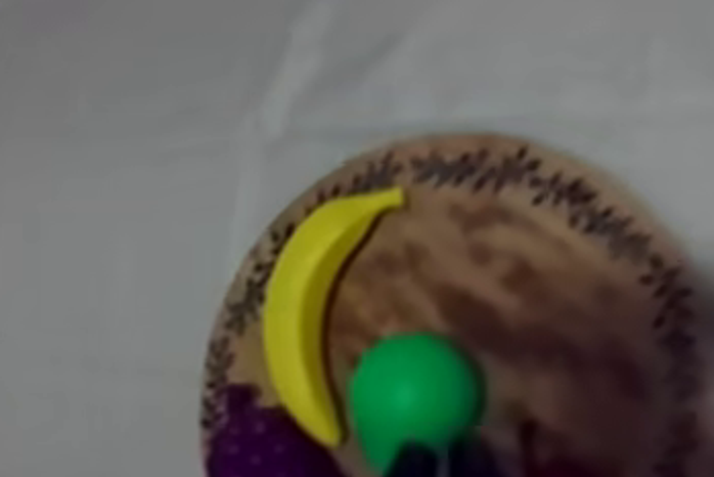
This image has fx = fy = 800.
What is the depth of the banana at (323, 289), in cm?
44.1
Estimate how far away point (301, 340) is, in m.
0.427
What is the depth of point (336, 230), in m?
0.431
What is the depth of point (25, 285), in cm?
56.2
